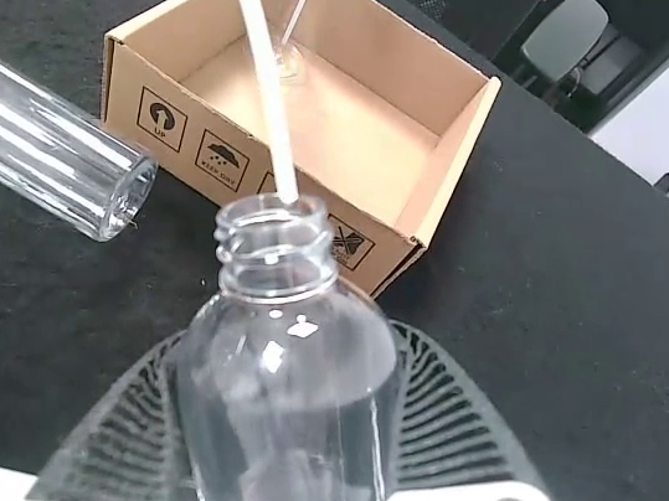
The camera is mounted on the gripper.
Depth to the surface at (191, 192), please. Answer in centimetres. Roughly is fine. Maybe 26 cm.
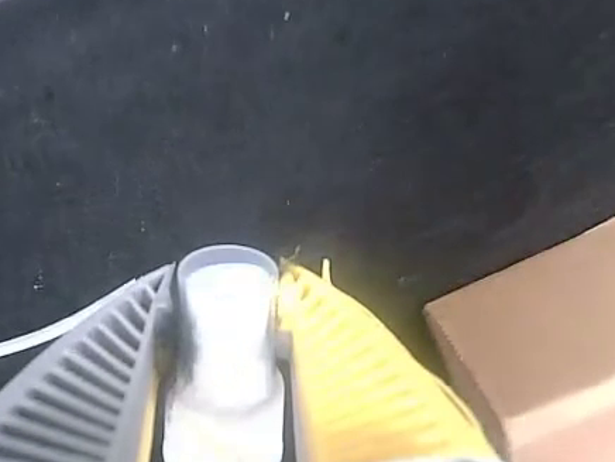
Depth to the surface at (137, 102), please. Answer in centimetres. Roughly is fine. Maybe 15 cm.
